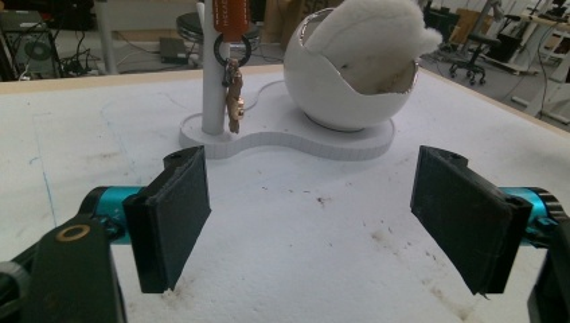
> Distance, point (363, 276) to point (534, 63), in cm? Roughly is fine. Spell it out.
Four hundred sixteen centimetres
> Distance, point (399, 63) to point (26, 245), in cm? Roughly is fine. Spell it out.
Thirty-three centimetres
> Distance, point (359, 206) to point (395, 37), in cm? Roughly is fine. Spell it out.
Fifteen centimetres
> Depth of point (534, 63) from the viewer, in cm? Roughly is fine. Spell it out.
Three hundred seventeen centimetres
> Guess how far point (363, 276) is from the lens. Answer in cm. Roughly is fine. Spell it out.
Nineteen centimetres
